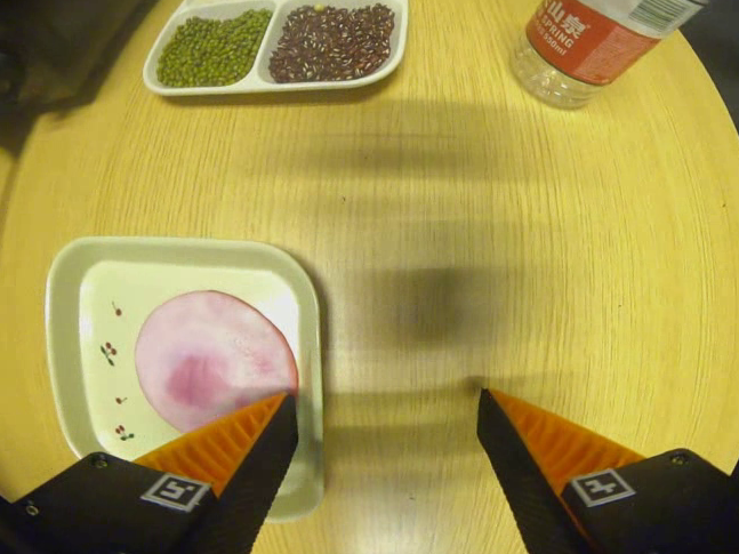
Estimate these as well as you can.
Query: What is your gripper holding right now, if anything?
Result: Nothing; the fingers are apart.
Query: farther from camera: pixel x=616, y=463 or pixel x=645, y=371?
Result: pixel x=645, y=371
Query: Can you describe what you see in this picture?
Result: A round pink item sits on a pale tray on a wooden table, with a divided dish of green and dark red beans or grains and a clear bottle with a red label behind it, and two black and orange gripper fingers in front.
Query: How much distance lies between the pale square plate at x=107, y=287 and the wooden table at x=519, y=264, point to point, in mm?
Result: approximately 213 mm
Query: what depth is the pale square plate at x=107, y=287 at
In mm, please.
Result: approximately 160 mm
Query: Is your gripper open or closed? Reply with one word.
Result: Open
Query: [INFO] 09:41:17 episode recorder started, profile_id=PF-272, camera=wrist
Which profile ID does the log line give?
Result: PF-272
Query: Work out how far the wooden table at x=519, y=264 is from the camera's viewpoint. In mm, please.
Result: approximately 164 mm
